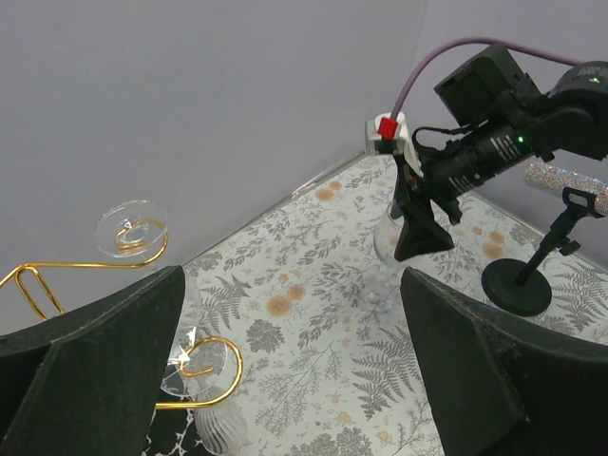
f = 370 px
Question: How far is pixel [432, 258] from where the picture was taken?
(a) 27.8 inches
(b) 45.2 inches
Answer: (a) 27.8 inches

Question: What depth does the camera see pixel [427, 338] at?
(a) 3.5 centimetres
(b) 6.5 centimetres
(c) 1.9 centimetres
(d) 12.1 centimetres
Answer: (d) 12.1 centimetres

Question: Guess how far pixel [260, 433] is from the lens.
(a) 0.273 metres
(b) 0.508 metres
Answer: (b) 0.508 metres

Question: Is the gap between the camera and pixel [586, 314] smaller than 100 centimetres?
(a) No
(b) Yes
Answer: (b) Yes

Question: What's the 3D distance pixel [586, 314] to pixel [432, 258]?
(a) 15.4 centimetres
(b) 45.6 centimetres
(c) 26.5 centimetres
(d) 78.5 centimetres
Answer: (c) 26.5 centimetres

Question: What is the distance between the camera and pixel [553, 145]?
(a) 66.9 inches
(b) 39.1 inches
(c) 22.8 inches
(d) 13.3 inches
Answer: (d) 13.3 inches

